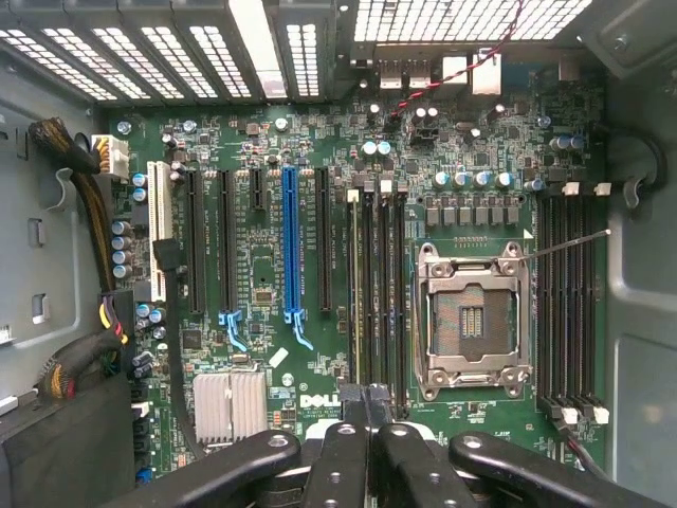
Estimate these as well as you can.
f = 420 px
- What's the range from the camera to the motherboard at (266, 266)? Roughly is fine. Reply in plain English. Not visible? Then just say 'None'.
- The image puts the motherboard at (266, 266) at a depth of 11 inches.
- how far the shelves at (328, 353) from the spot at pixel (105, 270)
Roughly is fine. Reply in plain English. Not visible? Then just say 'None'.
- None
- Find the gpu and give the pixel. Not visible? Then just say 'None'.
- None
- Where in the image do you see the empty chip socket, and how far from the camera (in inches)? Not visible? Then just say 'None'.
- (468, 319), 11 inches
